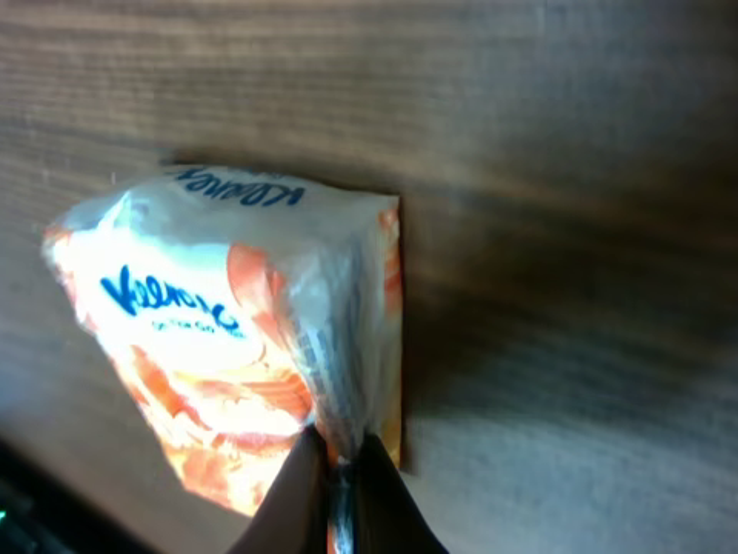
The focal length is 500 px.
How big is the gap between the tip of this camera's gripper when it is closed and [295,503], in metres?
0.031

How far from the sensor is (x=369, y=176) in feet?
0.235

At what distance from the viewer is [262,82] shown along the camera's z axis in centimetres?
7.1

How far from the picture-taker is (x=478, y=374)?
8.3 cm

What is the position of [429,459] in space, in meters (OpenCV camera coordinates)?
(0.012, 0.038, 0.104)

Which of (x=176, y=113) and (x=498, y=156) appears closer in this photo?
(x=498, y=156)

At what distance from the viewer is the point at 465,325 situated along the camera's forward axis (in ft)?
0.258

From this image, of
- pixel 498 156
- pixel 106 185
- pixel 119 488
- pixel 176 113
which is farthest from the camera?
pixel 119 488

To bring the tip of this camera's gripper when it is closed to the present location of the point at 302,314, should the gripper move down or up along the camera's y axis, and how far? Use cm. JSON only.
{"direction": "up", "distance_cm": 2.9}

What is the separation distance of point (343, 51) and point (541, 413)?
0.062m

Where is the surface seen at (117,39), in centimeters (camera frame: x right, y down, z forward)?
(-4.2, -4.0, 8.0)

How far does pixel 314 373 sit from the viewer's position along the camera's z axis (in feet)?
0.232

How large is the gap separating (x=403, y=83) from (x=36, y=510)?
1.311 ft

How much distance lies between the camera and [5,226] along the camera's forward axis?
14.5 cm

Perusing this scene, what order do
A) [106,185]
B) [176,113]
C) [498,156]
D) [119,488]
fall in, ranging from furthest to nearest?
[119,488] > [106,185] > [176,113] > [498,156]

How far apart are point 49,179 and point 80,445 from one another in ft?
0.624

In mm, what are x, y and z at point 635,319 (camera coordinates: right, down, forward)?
(34, 5, 64)

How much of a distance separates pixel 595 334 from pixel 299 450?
0.049 m

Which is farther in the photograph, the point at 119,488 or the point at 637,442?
the point at 119,488

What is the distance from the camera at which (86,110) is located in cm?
9.5

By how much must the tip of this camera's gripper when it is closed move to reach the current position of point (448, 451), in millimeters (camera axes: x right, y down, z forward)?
(20, 0, 4)

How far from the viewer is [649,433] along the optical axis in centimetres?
7.3

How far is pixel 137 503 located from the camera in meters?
0.260

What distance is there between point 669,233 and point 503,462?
54mm

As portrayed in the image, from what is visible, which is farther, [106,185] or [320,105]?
[106,185]

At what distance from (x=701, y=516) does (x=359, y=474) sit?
0.052 m

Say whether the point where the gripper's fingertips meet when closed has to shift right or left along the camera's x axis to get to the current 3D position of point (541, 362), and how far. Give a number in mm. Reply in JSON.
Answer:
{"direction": "right", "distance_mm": 30}
